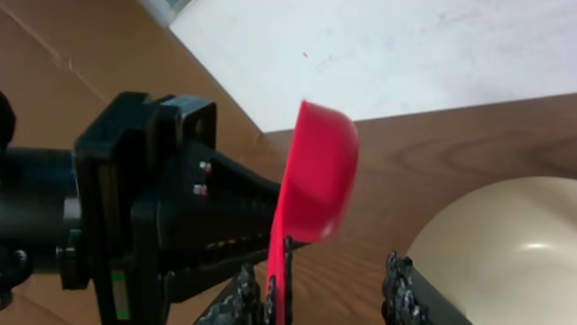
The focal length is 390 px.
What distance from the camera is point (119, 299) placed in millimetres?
165

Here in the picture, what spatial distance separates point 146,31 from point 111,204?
86.1 centimetres

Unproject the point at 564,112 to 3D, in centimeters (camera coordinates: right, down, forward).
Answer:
(32.8, -5.9, 43.8)

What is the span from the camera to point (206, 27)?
0.837 metres

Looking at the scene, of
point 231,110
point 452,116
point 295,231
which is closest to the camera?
point 295,231

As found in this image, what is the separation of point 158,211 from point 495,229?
10.82 inches

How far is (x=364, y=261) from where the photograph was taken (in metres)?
0.482

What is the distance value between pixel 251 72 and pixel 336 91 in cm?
22.5

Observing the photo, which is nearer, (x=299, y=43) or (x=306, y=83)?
(x=299, y=43)

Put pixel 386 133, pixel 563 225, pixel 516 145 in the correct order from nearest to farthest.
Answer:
pixel 563 225 < pixel 516 145 < pixel 386 133

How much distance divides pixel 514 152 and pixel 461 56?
14.8cm

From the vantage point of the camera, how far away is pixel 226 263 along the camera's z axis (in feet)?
0.562

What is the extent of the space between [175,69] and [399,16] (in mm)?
592

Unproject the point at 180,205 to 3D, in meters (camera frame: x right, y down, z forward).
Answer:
(-0.042, 0.017, 0.153)

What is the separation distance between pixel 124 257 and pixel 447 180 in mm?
427

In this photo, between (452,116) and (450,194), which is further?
(452,116)

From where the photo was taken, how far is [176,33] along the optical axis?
3.047 ft

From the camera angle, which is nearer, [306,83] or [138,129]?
[138,129]

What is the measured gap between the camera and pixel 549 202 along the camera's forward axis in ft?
0.903

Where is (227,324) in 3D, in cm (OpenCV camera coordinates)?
(-1.2, 3.2, 7.7)

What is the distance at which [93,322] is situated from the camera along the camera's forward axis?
2.733 feet

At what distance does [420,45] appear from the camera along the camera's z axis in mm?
532

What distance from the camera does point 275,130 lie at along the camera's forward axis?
3.262 feet
